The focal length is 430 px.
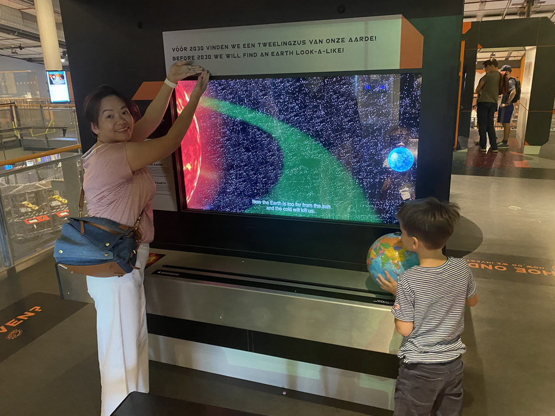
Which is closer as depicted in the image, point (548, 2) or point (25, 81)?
point (548, 2)

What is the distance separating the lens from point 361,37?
97.2 inches

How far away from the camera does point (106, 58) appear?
10.1 ft

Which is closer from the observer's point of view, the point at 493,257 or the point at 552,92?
the point at 493,257

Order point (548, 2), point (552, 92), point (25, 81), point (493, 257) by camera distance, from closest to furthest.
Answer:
1. point (493, 257)
2. point (552, 92)
3. point (548, 2)
4. point (25, 81)

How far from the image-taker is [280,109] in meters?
2.82

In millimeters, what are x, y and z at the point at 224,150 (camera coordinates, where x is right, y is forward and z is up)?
(-370, 3029, 406)

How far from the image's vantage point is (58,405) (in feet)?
8.50

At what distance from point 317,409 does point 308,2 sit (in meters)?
2.37

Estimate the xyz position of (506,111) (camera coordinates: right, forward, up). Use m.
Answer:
(6.38, 12.06, 2.67)

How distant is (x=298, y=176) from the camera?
2.90 meters

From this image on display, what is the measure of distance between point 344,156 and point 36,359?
2586 millimetres

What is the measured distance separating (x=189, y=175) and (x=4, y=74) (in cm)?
2199

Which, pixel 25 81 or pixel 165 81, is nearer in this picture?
pixel 165 81

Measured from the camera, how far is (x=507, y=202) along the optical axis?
646cm

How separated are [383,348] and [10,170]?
14.2 feet

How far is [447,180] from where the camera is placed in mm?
2534

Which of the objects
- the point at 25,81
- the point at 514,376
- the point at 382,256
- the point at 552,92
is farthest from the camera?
the point at 25,81

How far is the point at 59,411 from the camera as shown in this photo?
254 cm

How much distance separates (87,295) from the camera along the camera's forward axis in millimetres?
3123

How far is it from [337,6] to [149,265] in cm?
206

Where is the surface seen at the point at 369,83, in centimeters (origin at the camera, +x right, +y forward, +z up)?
(54, 256, 74)

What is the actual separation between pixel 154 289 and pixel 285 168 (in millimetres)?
1170
